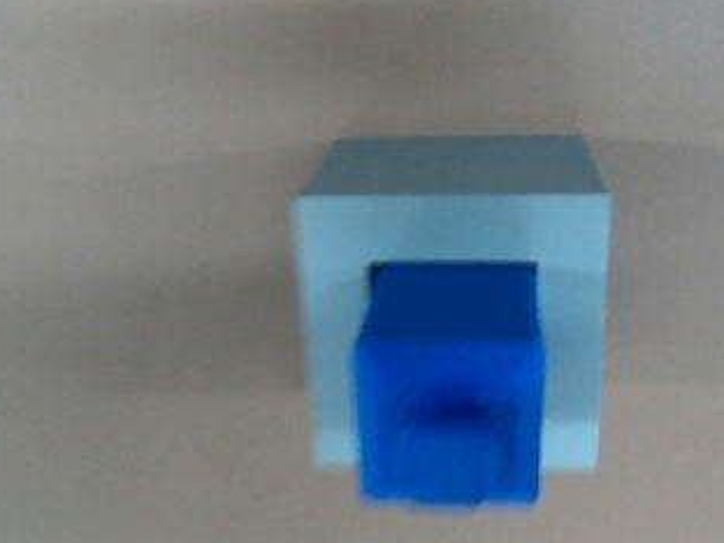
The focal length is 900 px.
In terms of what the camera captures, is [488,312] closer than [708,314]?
Yes

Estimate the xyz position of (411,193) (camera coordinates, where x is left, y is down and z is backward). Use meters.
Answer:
(-0.015, -0.022, -0.260)

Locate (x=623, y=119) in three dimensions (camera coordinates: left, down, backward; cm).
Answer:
(-9.4, -5.5, -31.8)

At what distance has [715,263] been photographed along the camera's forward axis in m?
0.332

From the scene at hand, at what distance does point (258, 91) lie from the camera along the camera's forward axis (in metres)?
0.332

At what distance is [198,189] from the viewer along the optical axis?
0.348 meters

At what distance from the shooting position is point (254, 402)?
37.9cm

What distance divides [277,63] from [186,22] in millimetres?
35

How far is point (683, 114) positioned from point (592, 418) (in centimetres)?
11.8

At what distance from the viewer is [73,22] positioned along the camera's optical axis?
0.331 metres

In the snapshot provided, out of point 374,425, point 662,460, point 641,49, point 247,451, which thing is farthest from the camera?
point 247,451

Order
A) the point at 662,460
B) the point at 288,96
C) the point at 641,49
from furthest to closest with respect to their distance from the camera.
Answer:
1. the point at 662,460
2. the point at 288,96
3. the point at 641,49

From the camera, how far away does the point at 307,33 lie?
322mm

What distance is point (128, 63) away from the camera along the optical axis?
0.334 m

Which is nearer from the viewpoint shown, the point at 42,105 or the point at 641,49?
the point at 641,49

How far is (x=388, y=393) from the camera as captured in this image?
0.715 feet

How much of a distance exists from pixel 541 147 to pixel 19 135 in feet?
0.645

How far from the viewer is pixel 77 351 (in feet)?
1.247

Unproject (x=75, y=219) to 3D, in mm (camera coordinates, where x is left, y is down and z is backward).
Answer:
(111, -20, -359)

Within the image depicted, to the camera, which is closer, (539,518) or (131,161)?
(131,161)

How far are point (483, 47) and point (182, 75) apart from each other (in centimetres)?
11.0

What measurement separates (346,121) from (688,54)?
124mm

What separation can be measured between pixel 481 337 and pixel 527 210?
54 mm
